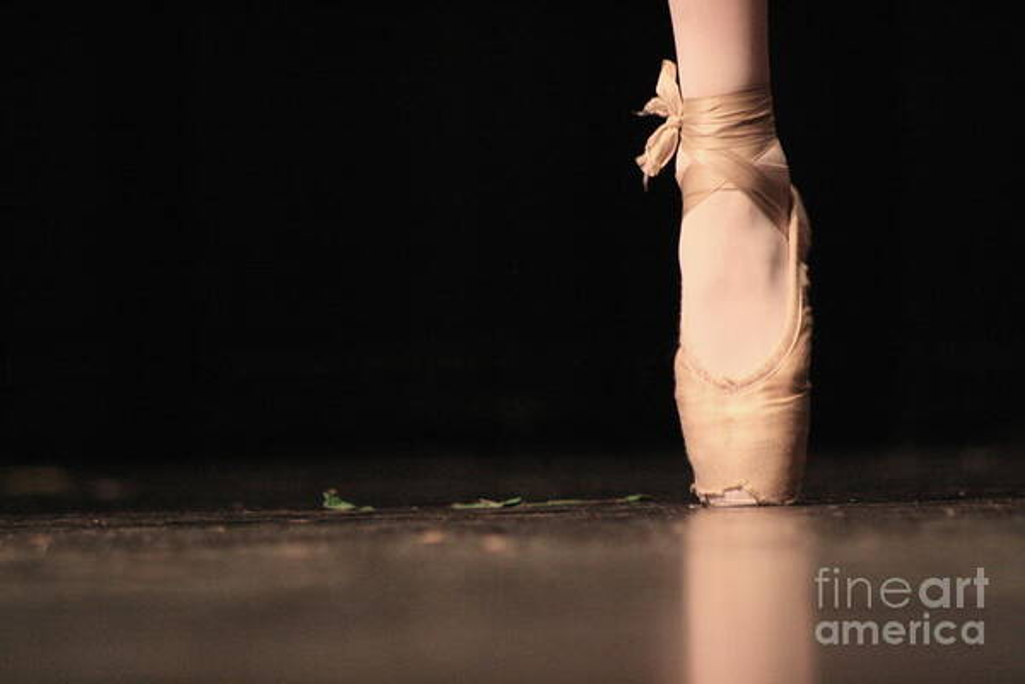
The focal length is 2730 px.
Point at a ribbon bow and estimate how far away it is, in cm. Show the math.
Position in the image: (667, 129)
Opposite edges: (646, 188), (672, 62)
Apparent size = sqrt((672 - 646)^2 + (188 - 62)^2) = 129 px
Physical size: about 7.8 cm
Depth = focal length * physical size / apparent size = 2730 * 7.8 / 129 = 165.1 cm
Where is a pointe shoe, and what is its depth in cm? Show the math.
Position in the image: (778, 389)
Opposite edges: (720, 98), (761, 501)
Apparent size = sqrt((761 - 720)^2 + (501 - 98)^2) = 405 px
Physical size: about 23.6 cm
Depth = focal length * physical size / apparent size = 2730 * 23.6 / 405 = 159.1 cm
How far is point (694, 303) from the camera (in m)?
1.59
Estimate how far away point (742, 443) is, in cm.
157.4
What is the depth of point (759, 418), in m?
1.57
